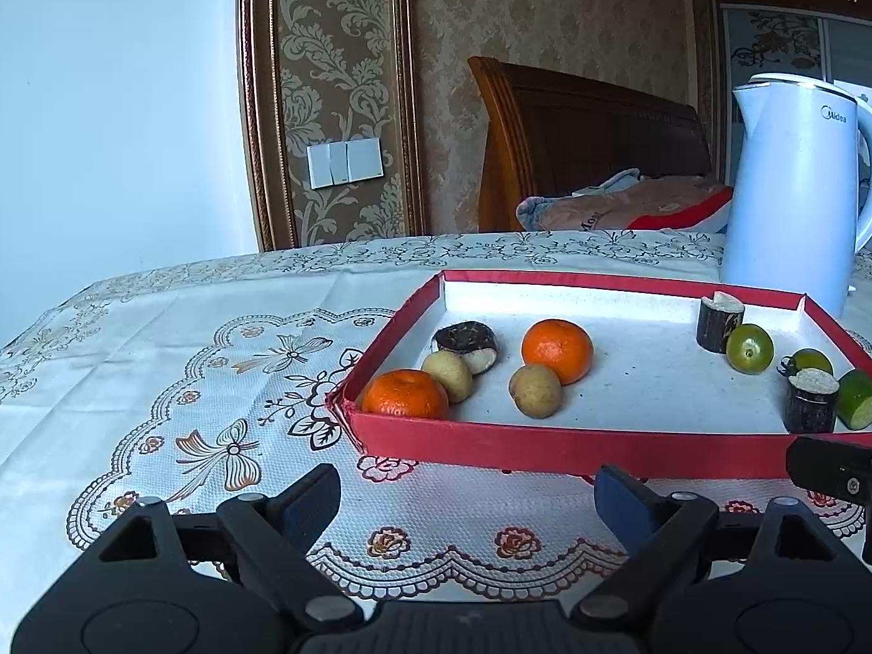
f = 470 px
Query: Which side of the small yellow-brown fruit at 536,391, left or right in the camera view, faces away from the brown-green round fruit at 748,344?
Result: Left
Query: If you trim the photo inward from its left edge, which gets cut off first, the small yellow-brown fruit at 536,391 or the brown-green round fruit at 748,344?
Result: The small yellow-brown fruit
